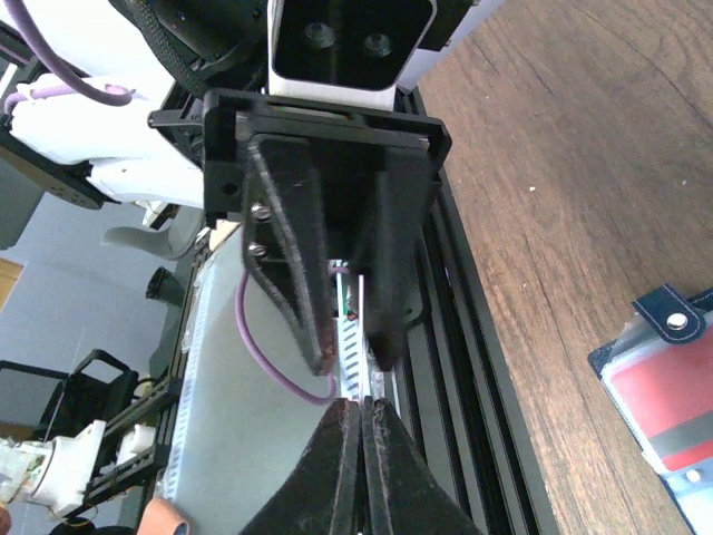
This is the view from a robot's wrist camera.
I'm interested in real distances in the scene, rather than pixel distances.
How far is pixel column 530, row 378 to pixel column 663, row 253? Tell me briefly.
That's roughly 11.5 centimetres.
How far is pixel column 142, row 435 to pixel column 353, row 30? Tell me briefly.
That's roughly 77.9 centimetres.
How far is pixel column 211, row 281 to pixel column 36, row 73? Tell me briefly.
That's roughly 49.9 centimetres.
What's the depth of pixel column 211, row 281 in this frame? Tell me briefly.
81.9 centimetres or so.
Does the camera see pixel column 518, row 354 from a shorter distance than pixel column 663, row 253? (Y/N)
N.
Please report the distance between the lens and pixel column 142, row 435. Tell me briefly.
Depth: 72.5 centimetres.
